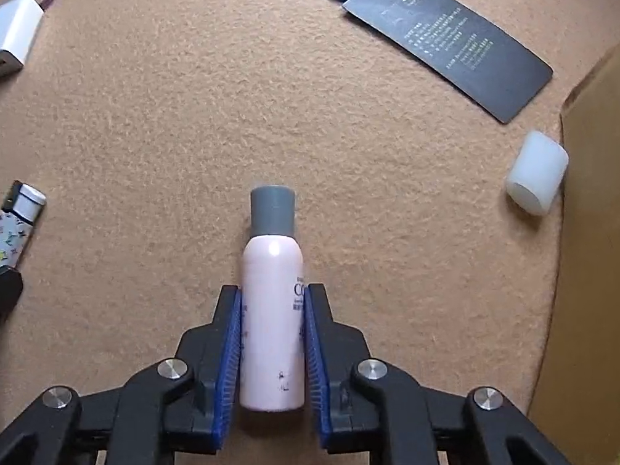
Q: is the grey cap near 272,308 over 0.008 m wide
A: Yes.
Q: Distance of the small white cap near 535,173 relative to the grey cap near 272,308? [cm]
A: About 11.1 cm.
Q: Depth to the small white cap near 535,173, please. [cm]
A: About 12.0 cm.
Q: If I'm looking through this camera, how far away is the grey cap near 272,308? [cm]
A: About 10.6 cm.
